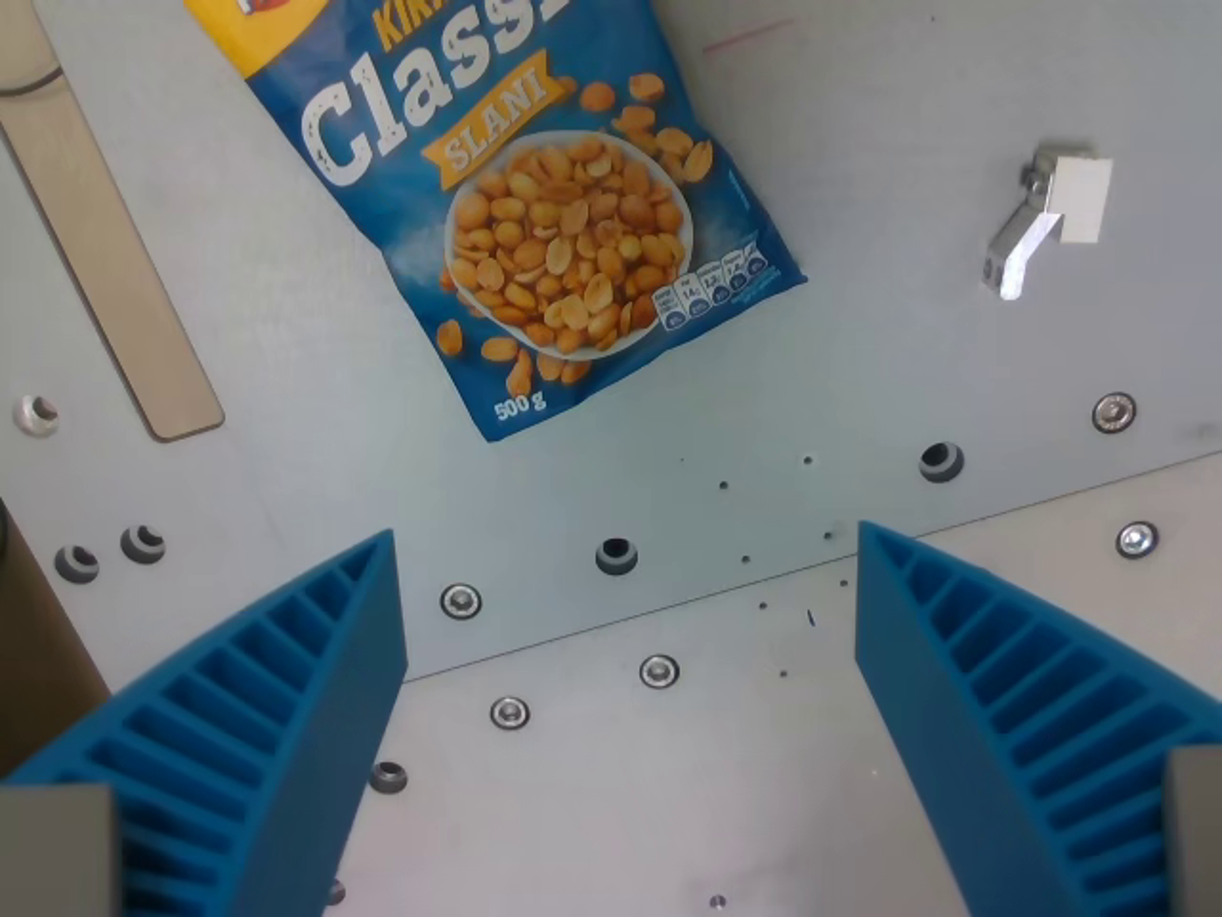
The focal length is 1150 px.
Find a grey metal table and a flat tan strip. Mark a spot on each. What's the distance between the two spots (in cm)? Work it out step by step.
Grey metal table: at (896, 325), depth ~ 46.6 cm
Flat tan strip: at (104, 247), depth ~ 44.3 cm
Difference across the image ~ 30.9 cm
Depth difference = 46.6 - 44.3 = 2.3 cm
Distance = sqrt(difference across the image**2 + depth difference**2) = sqrt(30.9**2 + 2.3**2) = 31.0 cm
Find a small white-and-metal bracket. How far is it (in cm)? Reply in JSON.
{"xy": [1047, 211], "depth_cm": 43.4}
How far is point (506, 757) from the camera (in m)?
0.551
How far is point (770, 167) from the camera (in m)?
0.436
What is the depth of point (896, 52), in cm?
42.0
